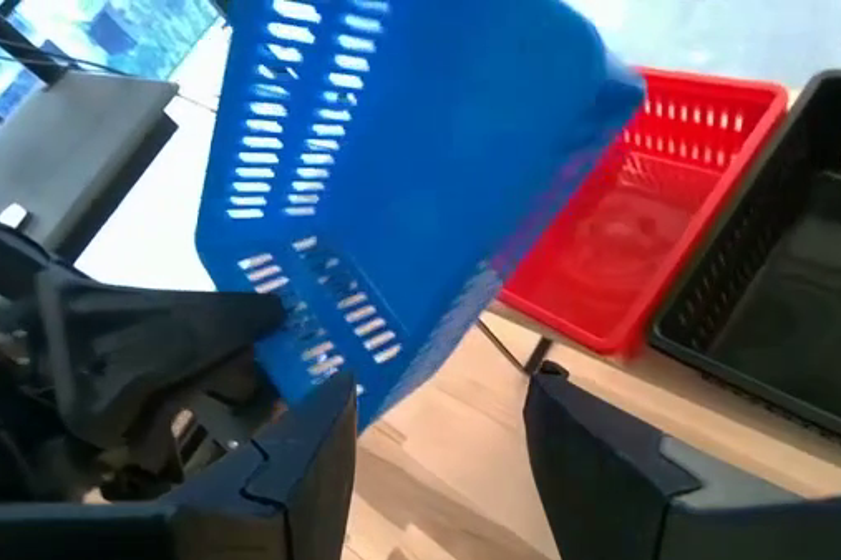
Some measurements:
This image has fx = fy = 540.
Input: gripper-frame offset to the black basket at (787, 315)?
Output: 178 millimeters right, 40 millimeters down, 140 millimeters forward.
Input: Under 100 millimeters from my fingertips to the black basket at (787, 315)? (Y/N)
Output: N.
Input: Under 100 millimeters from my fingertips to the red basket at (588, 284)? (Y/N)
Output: N.
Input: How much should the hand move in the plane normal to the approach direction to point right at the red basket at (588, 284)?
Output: 107 millimeters right, 48 millimeters down.
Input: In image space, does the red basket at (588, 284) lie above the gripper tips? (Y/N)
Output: Y.
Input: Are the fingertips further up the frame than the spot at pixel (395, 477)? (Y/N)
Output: Y.
